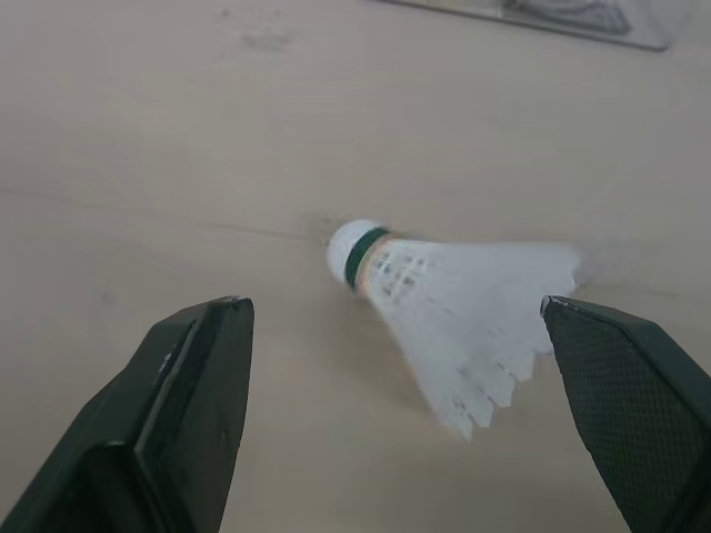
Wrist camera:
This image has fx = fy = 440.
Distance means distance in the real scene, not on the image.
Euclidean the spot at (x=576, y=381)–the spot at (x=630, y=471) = 0.021 m.
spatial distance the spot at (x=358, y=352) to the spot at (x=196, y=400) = 0.078 m.
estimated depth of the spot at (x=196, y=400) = 0.063 m.
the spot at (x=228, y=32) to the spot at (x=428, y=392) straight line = 0.252 m.
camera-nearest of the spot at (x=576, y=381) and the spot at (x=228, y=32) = The spot at (x=576, y=381).
